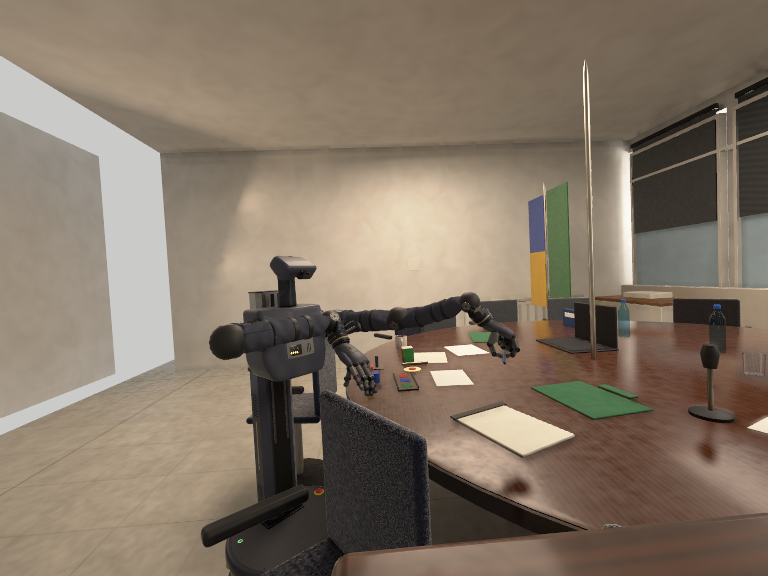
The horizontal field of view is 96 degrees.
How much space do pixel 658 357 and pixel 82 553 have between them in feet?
10.480

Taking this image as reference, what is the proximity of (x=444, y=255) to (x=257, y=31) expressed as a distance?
3632 millimetres

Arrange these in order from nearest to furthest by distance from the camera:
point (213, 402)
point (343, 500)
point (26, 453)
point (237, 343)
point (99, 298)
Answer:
point (237, 343) → point (343, 500) → point (26, 453) → point (213, 402) → point (99, 298)

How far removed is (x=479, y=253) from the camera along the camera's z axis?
5.410 m

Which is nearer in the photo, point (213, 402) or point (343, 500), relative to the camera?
point (343, 500)

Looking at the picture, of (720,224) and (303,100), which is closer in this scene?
(303,100)

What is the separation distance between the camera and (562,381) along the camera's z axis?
1.637 meters

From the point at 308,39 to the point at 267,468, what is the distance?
3132 millimetres

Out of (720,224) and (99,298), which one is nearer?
(720,224)

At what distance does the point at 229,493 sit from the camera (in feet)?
6.908

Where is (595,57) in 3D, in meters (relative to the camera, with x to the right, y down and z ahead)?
(2.012, -2.193, 3.267)

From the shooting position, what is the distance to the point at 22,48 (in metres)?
2.770

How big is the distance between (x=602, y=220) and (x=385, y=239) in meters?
3.507

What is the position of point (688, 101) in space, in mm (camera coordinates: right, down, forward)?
(3780, -2315, 4263)

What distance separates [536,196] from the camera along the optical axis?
5.437m

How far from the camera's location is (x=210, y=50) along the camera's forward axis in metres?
2.903

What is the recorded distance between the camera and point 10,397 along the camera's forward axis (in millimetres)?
3692

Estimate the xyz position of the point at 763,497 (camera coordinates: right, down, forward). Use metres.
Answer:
(0.860, 0.475, 0.779)

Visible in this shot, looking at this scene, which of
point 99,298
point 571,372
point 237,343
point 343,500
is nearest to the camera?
point 237,343

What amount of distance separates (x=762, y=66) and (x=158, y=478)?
6634 mm

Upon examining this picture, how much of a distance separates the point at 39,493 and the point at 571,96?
5.920 meters

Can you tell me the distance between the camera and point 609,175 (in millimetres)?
5498

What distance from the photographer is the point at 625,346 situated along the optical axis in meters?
2.271
